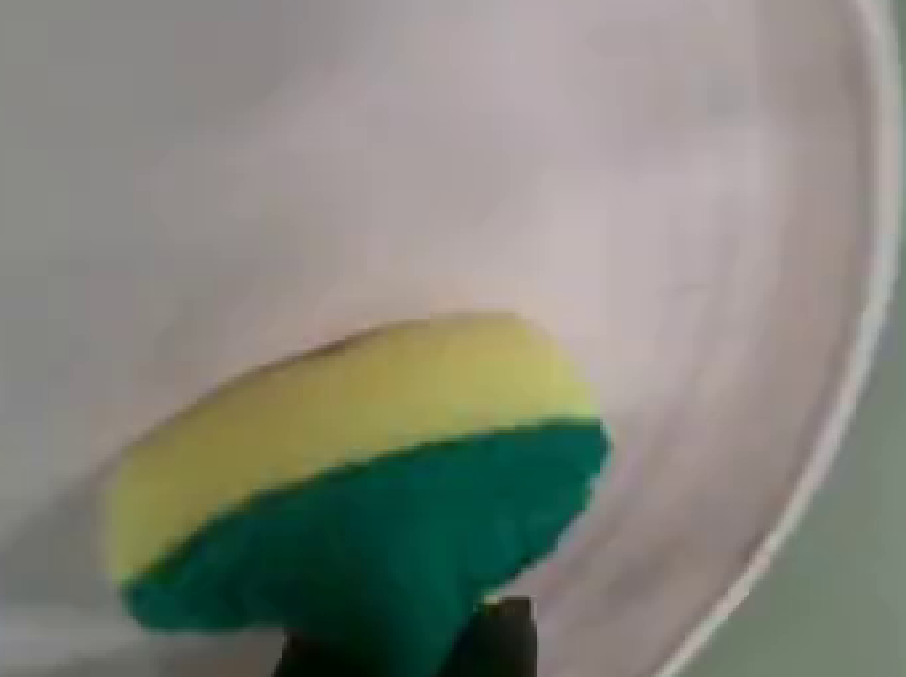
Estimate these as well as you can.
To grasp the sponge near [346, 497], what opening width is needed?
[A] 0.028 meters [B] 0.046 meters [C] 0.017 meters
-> B
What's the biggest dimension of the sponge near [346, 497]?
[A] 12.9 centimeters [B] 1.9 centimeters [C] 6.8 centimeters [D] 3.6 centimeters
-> C
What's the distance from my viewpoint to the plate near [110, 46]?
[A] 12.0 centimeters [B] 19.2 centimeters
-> A
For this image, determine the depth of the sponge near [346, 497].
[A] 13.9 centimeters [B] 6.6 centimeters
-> A
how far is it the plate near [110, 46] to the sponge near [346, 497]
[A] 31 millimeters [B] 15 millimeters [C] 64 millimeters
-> C
